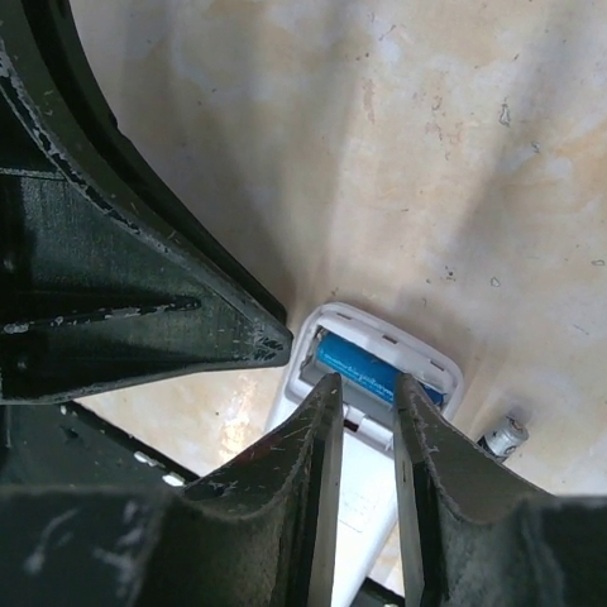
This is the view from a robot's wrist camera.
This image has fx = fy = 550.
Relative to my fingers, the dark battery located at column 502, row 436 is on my right.
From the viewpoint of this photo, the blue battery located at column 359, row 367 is 167 millimetres away.
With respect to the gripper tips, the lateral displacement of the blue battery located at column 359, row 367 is 3 millimetres left.
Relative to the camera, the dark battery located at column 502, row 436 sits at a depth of 166 millimetres.
